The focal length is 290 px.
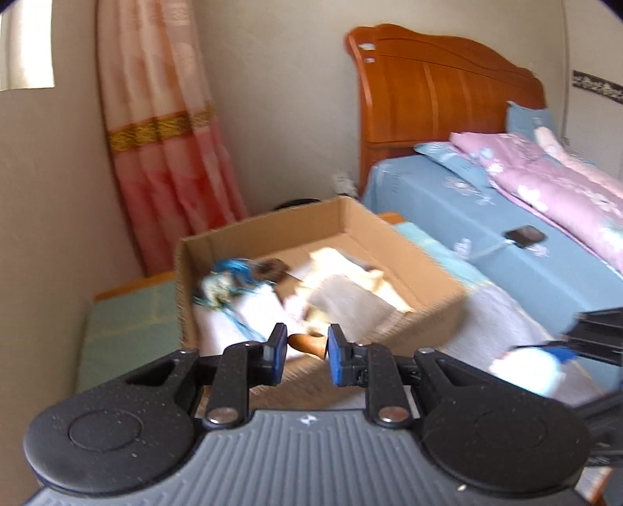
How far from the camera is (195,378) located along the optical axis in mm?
85

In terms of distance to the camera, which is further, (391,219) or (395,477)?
(391,219)

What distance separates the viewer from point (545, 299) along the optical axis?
0.516 m

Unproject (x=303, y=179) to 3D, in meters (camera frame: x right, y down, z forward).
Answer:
(-0.018, -0.366, 1.273)

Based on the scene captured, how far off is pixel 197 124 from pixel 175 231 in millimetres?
297

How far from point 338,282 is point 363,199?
98.4 cm

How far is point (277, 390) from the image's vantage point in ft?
0.613

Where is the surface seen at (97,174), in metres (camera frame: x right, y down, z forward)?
(-0.471, -0.195, 0.505)

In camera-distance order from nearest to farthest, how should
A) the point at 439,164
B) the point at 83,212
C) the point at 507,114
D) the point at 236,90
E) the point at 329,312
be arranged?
the point at 329,312 → the point at 83,212 → the point at 236,90 → the point at 439,164 → the point at 507,114

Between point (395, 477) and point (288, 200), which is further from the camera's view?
point (288, 200)

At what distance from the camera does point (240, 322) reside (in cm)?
28.7

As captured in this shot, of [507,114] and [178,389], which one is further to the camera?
[507,114]

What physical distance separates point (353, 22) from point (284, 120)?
57.1 cm

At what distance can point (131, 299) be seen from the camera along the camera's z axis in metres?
0.363

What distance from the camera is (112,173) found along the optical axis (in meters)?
0.605

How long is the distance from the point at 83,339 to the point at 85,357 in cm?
5.5

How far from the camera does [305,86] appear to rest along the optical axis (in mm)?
1046

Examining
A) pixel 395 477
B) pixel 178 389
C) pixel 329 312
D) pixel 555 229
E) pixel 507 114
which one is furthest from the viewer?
pixel 507 114

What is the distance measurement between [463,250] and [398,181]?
367 millimetres

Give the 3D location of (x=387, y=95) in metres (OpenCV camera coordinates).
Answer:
(0.326, -0.678, 1.016)

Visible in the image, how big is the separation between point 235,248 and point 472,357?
32.7 cm

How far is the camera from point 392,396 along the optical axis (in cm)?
6.6

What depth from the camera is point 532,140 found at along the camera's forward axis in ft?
3.815
